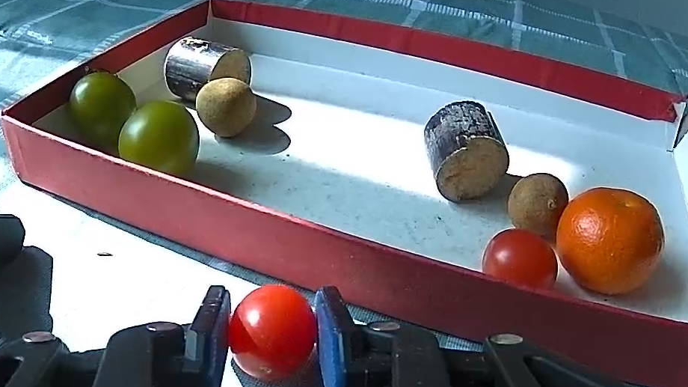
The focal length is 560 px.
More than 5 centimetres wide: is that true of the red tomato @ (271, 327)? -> No
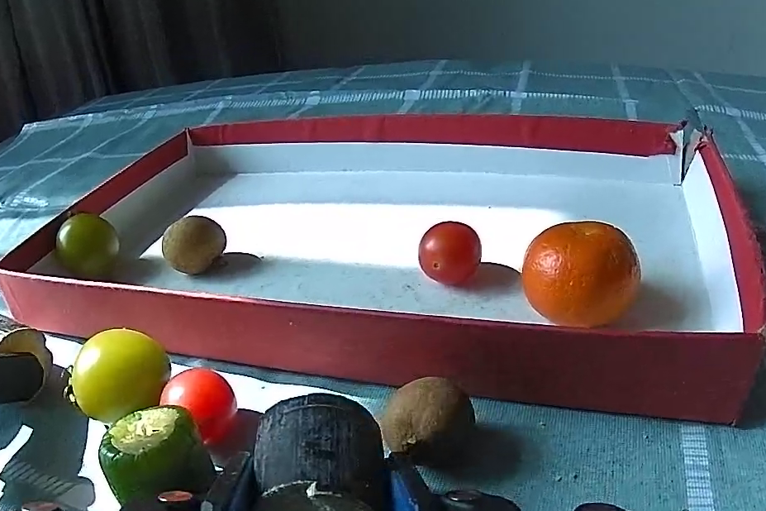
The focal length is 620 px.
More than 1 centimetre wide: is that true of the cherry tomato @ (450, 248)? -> Yes
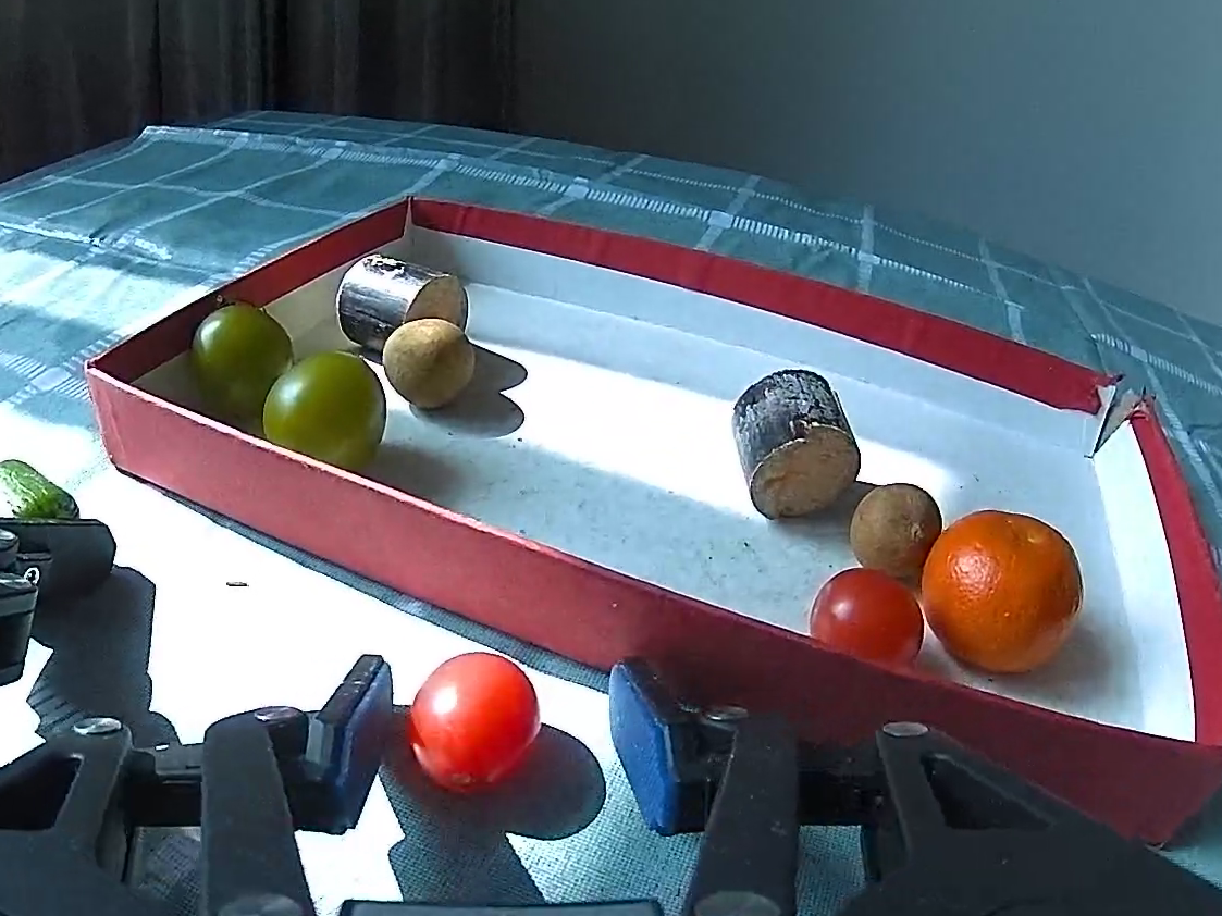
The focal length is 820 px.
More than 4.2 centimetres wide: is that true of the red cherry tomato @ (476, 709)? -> No
